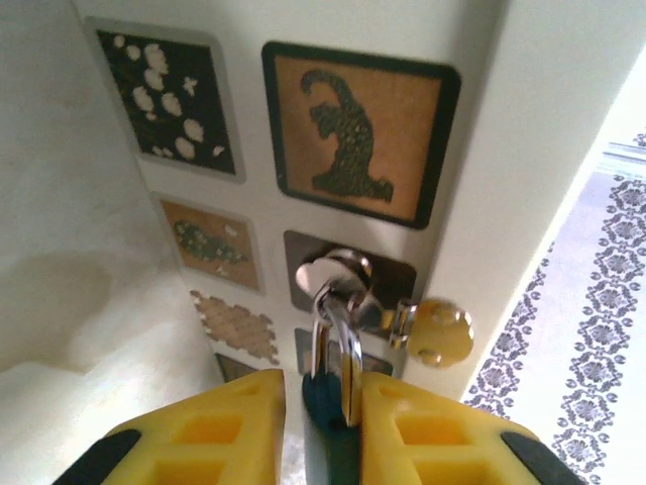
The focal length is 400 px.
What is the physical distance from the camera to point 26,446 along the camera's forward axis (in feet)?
0.278

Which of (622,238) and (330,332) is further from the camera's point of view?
(622,238)

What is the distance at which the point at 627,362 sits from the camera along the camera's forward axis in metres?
0.604

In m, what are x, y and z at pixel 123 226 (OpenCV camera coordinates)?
(-0.045, -0.004, 0.093)

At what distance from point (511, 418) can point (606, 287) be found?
0.262 m

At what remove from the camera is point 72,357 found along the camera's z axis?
0.089 m

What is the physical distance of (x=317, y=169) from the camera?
2.74 inches

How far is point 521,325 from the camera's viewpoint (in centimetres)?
65.0

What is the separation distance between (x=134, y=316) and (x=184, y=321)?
0.94 inches

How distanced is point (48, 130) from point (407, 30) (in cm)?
6.3

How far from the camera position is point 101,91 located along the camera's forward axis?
0.078 meters

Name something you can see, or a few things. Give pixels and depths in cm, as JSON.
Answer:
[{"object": "small shiny hasp", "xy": [333, 271], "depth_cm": 8.0}, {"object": "brass-coloured knob", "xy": [441, 331], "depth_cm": 7.4}, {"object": "box", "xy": [485, 121], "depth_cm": 5.0}, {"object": "padlock", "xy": [332, 429], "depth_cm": 7.8}, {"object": "thin silvery shackle", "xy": [343, 349], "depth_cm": 7.5}]

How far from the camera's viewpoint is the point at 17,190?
0.068 m

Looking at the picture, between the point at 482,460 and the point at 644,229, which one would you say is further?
the point at 644,229

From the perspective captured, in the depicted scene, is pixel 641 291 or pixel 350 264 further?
pixel 641 291

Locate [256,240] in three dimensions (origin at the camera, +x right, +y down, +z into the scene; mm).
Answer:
(-14, -1, 91)

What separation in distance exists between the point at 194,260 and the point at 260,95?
59 millimetres

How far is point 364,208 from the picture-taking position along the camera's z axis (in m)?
0.070
